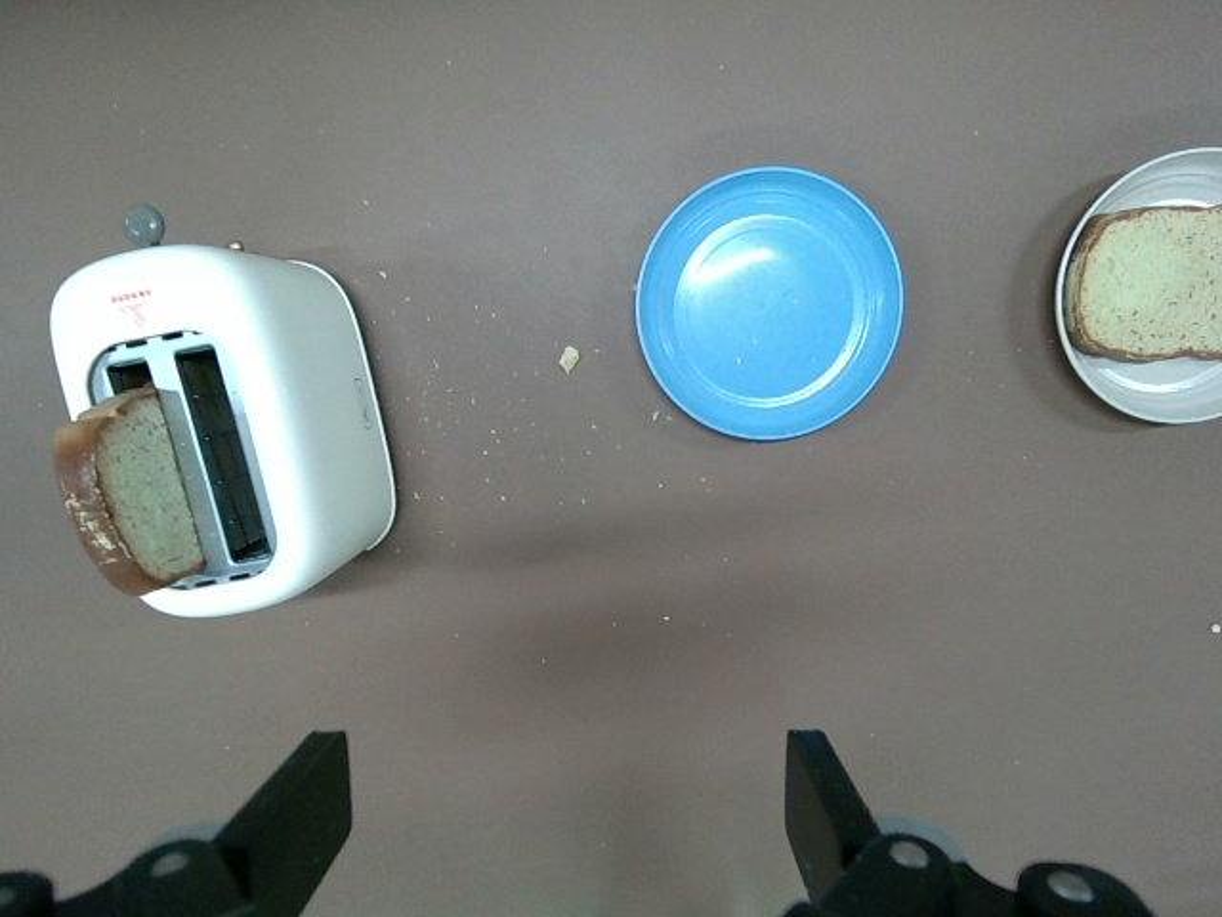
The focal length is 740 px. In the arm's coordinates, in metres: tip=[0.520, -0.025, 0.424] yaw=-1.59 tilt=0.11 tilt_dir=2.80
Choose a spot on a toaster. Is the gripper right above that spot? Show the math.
Toaster: at (316, 390)
Going straight down, the gripper lands at: (622, 442)
Error right in the image ≈ -0.192 m
Error up in the image ≈ 0.053 m
Image right, in the arm's axes = (cos(yaw), sin(yaw)) = (cos(-1.59), sin(-1.59)) = (-0.019, -1.000)
Image up, in the arm's axes = (-sin(yaw), cos(yaw)) = (1.000, -0.019)
Move = error right * image right + error up * image up = -0.192 * (-0.019, -1.000) + 0.053 * (1.000, -0.019) = (0.057, 0.191) m
Goal = tip + move = (0.520, -0.025) + (0.057, 0.191) = (0.577, 0.166) m
Length of the move = sqrt(0.057^2 + 0.191^2) = 0.199 m
Lined up (within 0.02 m)? 0.199 >= 0.02, so no
